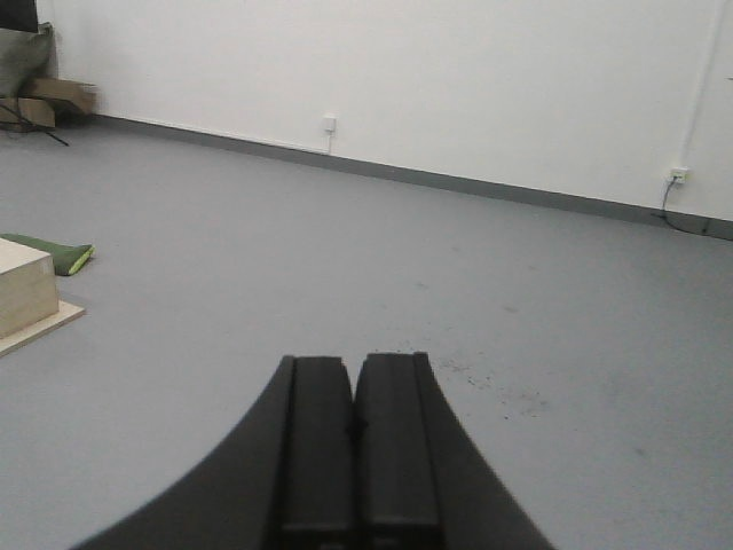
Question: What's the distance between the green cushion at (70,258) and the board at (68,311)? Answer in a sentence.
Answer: It comes to 38 centimetres.

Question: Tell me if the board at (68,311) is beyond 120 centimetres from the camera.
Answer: yes

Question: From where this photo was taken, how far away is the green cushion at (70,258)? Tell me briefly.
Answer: Estimated at 218 centimetres.

